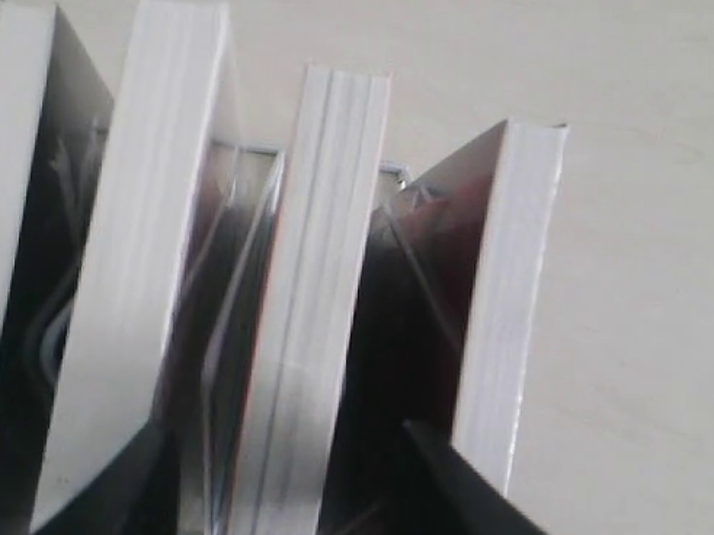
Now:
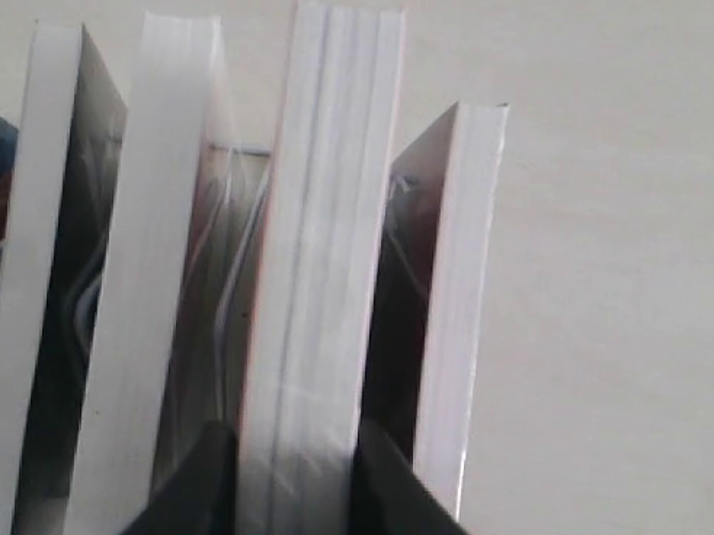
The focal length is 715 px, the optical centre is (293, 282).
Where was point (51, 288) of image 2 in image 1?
[9, 321]
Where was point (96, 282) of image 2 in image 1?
[69, 304]
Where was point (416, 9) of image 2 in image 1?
[440, 1]
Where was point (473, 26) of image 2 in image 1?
[500, 22]
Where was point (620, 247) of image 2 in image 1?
[650, 268]
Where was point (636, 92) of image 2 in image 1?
[674, 100]
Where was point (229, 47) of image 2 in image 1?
[235, 35]
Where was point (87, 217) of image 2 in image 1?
[60, 232]
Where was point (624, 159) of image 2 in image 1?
[658, 172]
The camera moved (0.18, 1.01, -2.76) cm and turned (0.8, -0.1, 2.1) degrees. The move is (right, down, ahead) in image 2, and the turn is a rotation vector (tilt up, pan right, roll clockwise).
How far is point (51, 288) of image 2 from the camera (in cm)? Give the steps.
Same point in image 1: (9, 321)
Lens distortion: small
Corrected for the turn = (9, 321) rotated by (-0.8, 0.1, -2.1) degrees = (12, 341)
Disparity in y = 341 - 288 = 53 px
Pixels from centre = 341 - 282 = 59 px
Depth = (focal length × move down - pixels from centre × move ahead) / disparity = (715 × 1.01 - 59 × (-2.76)) / 53 = (722.15 - (-162.84)) / 53 = 884.99 / 53 = 16.7 cm
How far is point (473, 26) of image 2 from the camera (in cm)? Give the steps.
Same point in image 1: (500, 22)
Lens distortion: small
Corrected for the turn = (500, 22) rotated by (-0.8, 0.1, -2.1) degrees = (491, 26)
Disparity in x = 491 - 473 = 18 px
Pixels from centre = 491 - 293 = 198 px
Depth = (focal length × move right - pixels from centre × move ahead) / disparity = (715 × 0.18 - 198 × (-2.76)) / 18 = (128.7 - (-546.48)) / 18 = 675.18 / 18 = 37.5 cm
